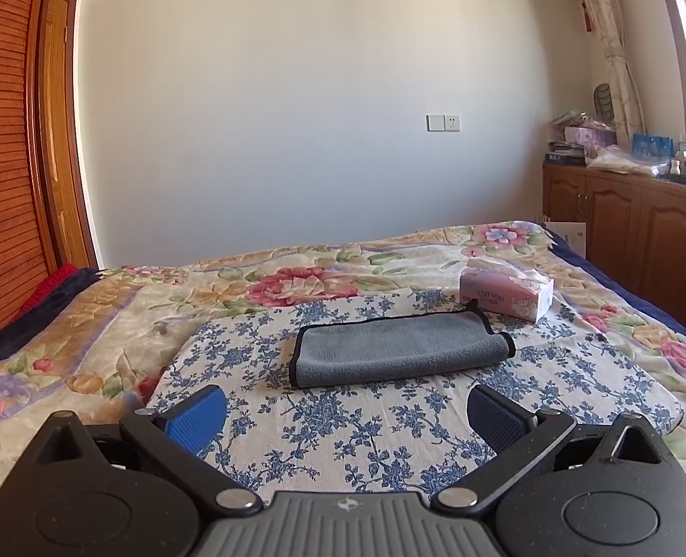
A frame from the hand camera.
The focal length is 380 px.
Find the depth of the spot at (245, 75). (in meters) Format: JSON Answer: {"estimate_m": 1.62}
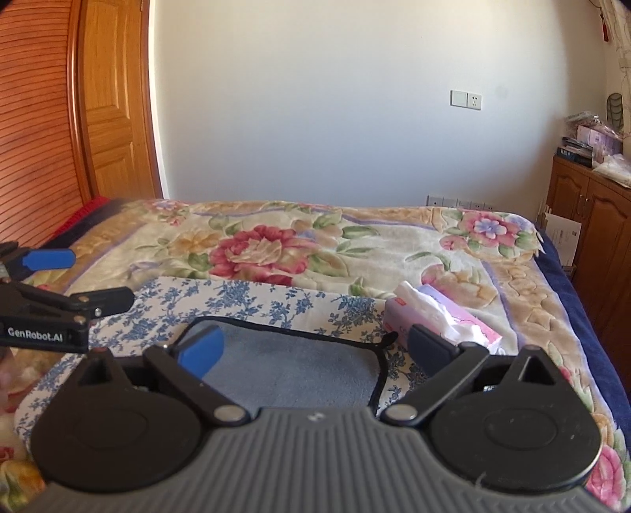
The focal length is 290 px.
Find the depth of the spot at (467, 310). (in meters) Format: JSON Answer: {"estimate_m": 0.48}
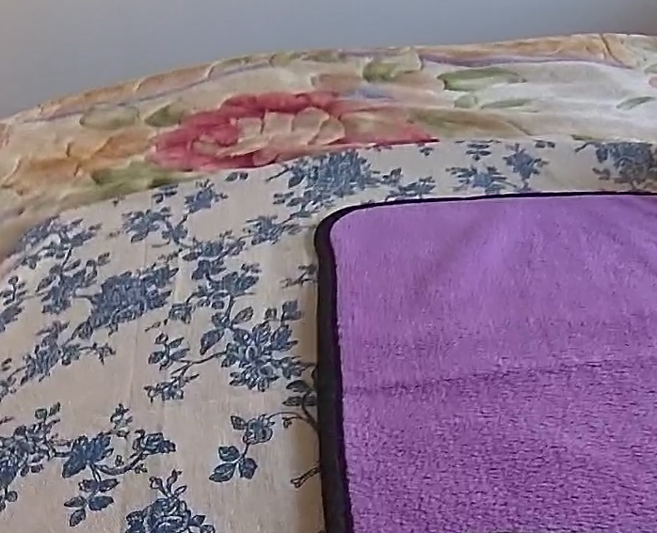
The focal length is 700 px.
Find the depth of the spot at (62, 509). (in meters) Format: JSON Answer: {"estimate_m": 0.22}
